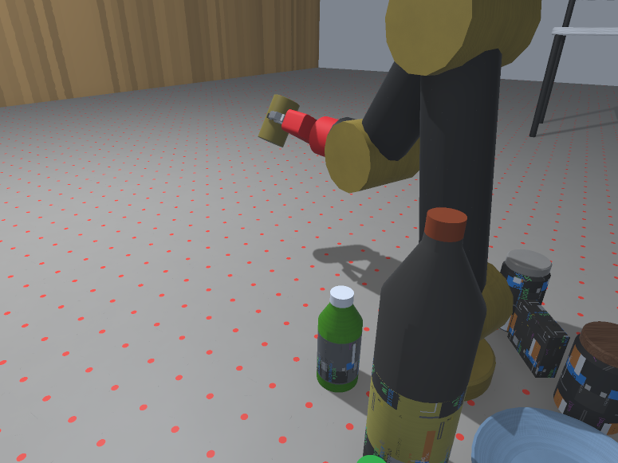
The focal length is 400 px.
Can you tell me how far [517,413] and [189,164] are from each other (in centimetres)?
126.9

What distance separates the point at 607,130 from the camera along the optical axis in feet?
6.717

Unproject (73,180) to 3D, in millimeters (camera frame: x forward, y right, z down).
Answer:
(1290, -752, -163)

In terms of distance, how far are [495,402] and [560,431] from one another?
0.248ft

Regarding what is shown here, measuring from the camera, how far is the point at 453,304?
12.23 inches

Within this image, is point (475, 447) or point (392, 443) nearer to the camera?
point (392, 443)

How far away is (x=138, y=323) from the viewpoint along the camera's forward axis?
0.670 meters

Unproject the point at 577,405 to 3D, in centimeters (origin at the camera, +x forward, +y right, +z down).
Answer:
(49.1, 32.6, 21.1)

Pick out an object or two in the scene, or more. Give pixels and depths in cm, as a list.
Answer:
- cylinder (273, 127): 76.9 cm
- bottle (339, 342): 50.7 cm
- box (537, 338): 56.7 cm

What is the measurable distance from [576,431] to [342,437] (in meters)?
0.275

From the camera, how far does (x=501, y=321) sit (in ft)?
1.745

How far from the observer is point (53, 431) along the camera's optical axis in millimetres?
489

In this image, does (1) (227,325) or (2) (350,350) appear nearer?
(2) (350,350)

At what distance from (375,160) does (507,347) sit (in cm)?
35.6

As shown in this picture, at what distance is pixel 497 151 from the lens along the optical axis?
5.471 feet

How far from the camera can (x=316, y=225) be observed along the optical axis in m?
1.011

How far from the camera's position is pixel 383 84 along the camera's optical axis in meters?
0.527

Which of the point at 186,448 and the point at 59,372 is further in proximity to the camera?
the point at 59,372
